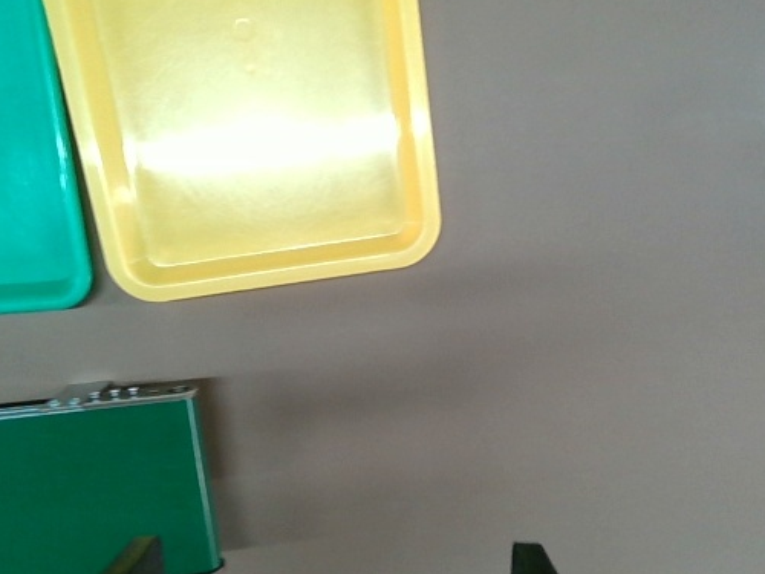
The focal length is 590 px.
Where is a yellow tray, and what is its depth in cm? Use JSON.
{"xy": [250, 104], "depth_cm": 46.8}
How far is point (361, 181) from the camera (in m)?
0.490
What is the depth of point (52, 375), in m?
0.500
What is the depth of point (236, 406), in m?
0.521
